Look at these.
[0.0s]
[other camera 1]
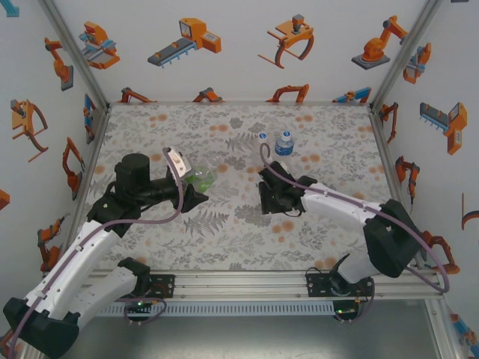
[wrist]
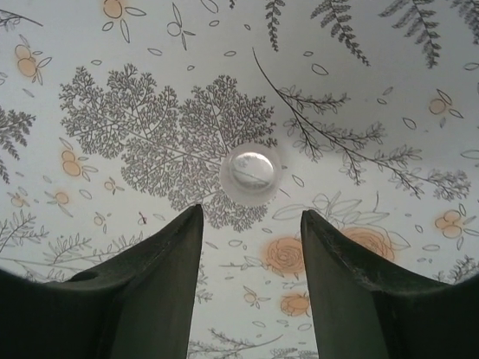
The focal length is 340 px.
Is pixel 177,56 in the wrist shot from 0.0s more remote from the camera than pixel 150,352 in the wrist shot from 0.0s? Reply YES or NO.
YES.
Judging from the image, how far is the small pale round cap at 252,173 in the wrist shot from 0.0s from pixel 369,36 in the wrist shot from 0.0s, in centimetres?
9 cm or so.
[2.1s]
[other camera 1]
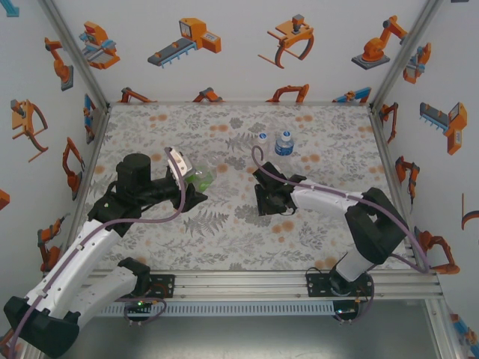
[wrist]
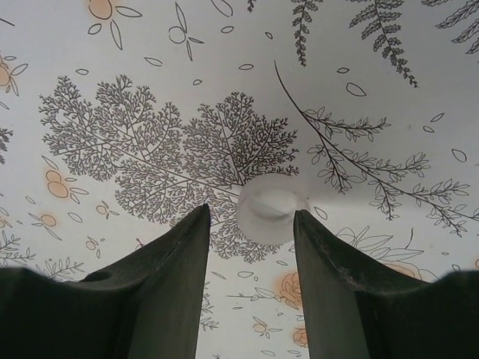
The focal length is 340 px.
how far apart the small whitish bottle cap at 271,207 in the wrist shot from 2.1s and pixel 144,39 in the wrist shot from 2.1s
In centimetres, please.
My estimate is 9 cm.
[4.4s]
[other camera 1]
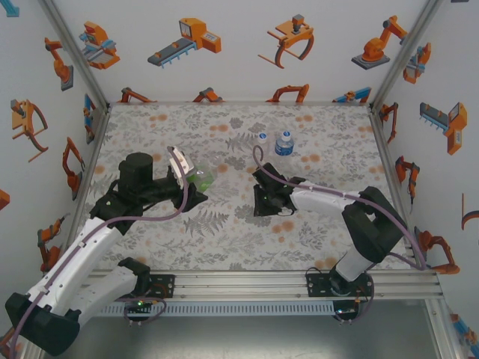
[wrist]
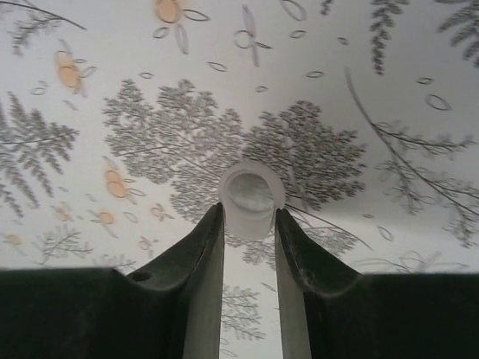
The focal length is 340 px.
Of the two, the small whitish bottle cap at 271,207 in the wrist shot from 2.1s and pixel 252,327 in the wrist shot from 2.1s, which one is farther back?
Probably pixel 252,327 in the wrist shot from 2.1s.
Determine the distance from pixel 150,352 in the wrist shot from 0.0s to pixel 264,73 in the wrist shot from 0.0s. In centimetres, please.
I'd say 13 cm.
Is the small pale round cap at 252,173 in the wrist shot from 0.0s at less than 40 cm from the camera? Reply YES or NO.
YES.
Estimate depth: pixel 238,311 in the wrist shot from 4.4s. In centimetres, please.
I'd say 20 cm.
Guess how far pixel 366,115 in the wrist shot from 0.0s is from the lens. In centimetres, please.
It's about 16 cm away.
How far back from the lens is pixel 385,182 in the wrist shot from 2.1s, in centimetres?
15 cm from the camera.
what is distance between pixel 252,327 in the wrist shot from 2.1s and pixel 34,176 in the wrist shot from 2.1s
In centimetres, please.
Straight line: 15 cm.
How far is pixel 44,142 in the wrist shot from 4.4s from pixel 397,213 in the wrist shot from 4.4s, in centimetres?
Roughly 18 cm.
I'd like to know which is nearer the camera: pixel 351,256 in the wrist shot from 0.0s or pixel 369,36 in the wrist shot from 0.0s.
Pixel 351,256 in the wrist shot from 0.0s is closer.
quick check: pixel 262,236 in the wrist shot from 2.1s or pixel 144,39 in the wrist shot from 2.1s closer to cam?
Pretty sure it's pixel 144,39 in the wrist shot from 2.1s.
